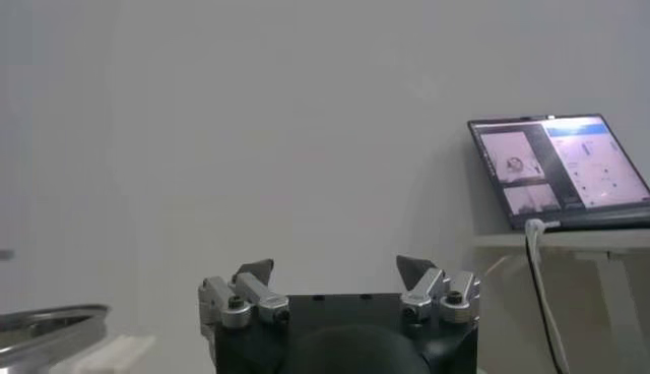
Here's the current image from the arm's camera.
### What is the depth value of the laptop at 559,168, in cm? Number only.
70.6

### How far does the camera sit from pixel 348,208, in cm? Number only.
66.9

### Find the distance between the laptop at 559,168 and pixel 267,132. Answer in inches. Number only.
24.3

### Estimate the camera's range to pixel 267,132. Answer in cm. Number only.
65.7

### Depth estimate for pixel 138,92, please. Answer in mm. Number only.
622

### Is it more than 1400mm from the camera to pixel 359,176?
no

